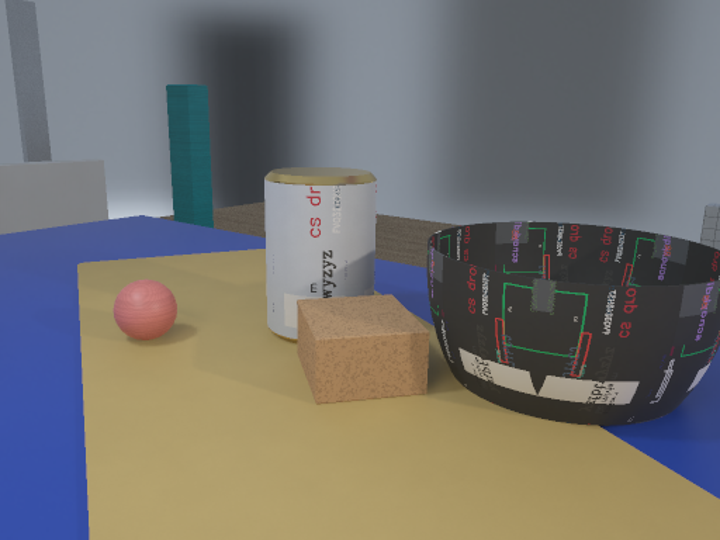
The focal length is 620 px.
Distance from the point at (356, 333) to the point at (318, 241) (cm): 8
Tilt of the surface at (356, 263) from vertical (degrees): 0
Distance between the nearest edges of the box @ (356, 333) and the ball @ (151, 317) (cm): 9
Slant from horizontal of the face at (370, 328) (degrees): 1
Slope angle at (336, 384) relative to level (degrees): 90
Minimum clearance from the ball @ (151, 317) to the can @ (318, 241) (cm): 6
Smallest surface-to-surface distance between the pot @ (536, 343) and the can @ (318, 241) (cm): 4
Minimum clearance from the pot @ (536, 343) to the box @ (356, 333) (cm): 1
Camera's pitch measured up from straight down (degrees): 76
